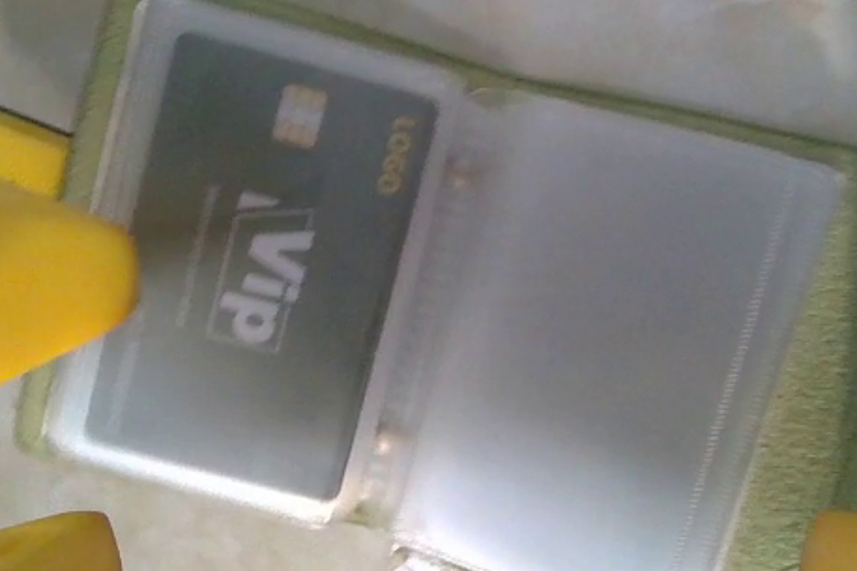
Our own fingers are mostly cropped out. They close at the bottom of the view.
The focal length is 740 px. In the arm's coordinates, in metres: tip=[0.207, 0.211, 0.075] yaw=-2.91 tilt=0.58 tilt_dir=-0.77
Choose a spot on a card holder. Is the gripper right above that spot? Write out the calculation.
Card holder: pixel (494, 360)
Where the gripper would land: (554, 456)
Error right in the image: about -0.012 m
Error up in the image: about 0.019 m
Image right, in the arm's axes = (cos(yaw), sin(yaw)) = (cos(-2.91), sin(-2.91)) = (-0.973, -0.230)
Image up, in the arm's axes = (-sin(yaw), cos(yaw)) = (0.230, -0.973)
Move = error right * image right + error up * image up = -0.012 * (-0.973, -0.230) + 0.019 * (0.230, -0.973) = (0.016, -0.016) m
New position = tip + move = (0.207, 0.211) + (0.016, -0.016) = (0.223, 0.195) m
Distance to move = sqrt(0.016^2 + (-0.016)^2) = 0.023 m
Lined up (within 0.02 m)? 0.023 >= 0.02, so no
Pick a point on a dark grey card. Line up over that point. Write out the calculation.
Dark grey card: pixel (261, 332)
Where the gripper would land: (554, 456)
Error right in the image: about -0.056 m
Error up in the image: about 0.025 m
Image right, in the arm's axes = (cos(yaw), sin(yaw)) = (cos(-2.91), sin(-2.91)) = (-0.973, -0.230)
Image up, in the arm's axes = (-sin(yaw), cos(yaw)) = (0.230, -0.973)
Move = error right * image right + error up * image up = -0.056 * (-0.973, -0.230) + 0.025 * (0.230, -0.973) = (0.060, -0.011) m
New position = tip + move = (0.207, 0.211) + (0.060, -0.011) = (0.267, 0.200) m
Distance to move = sqrt(0.060^2 + (-0.011)^2) = 0.061 m
Lined up to begin with (within 0.02 m)? 0.061 >= 0.02, so no
